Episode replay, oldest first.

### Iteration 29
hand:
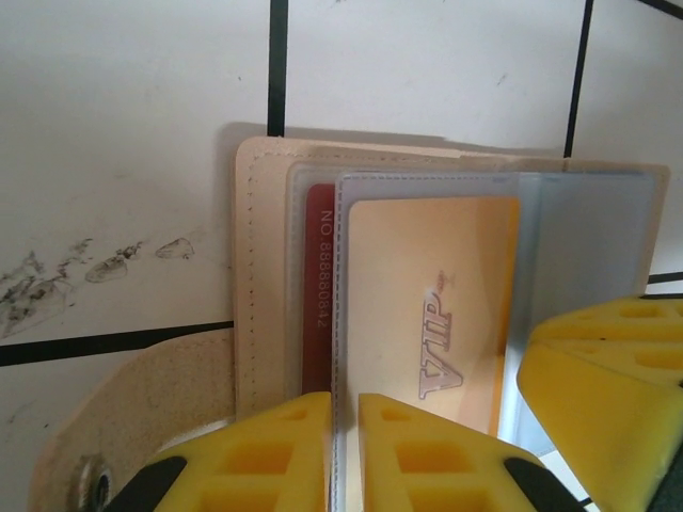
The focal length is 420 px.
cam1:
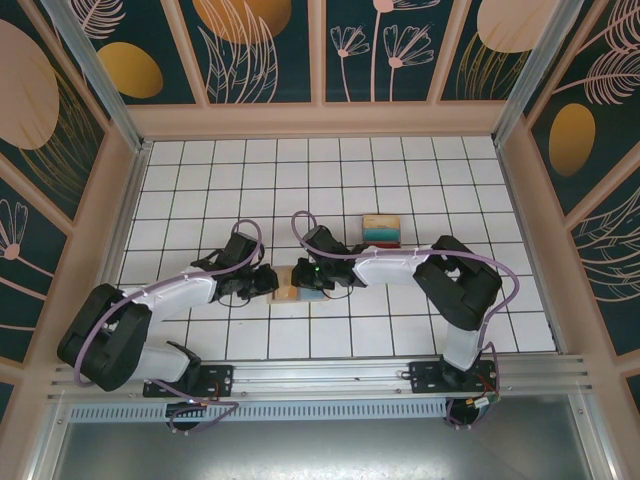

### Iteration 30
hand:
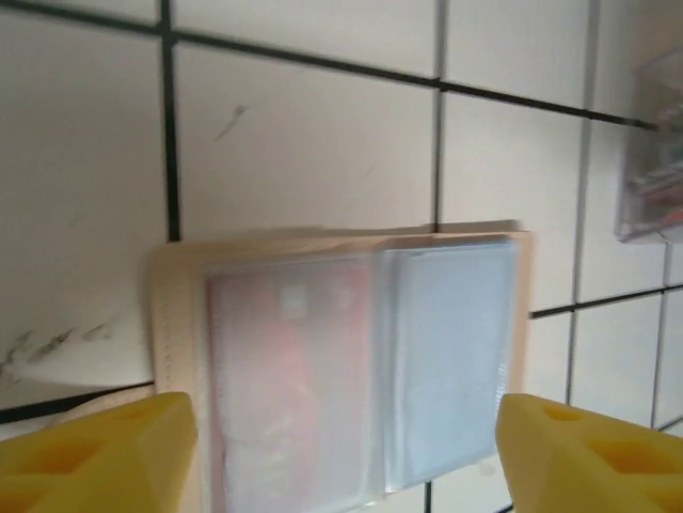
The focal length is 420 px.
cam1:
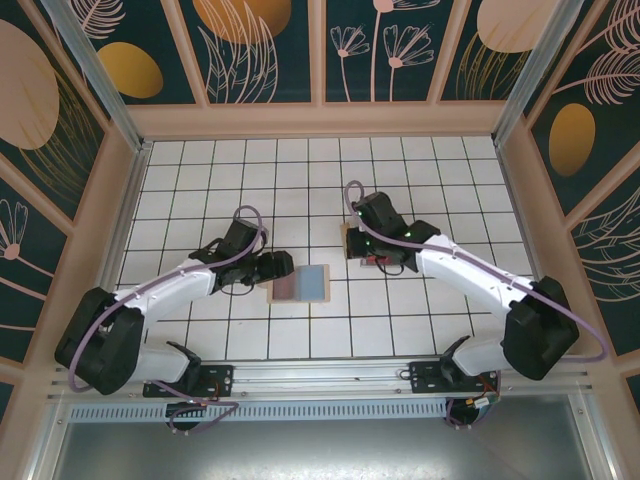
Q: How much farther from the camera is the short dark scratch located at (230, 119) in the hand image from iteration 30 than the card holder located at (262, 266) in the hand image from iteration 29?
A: 3.6 centimeters.
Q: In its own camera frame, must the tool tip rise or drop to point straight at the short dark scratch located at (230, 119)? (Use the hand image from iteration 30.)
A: Up.
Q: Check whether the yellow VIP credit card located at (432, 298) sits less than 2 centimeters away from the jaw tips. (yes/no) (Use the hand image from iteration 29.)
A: No.
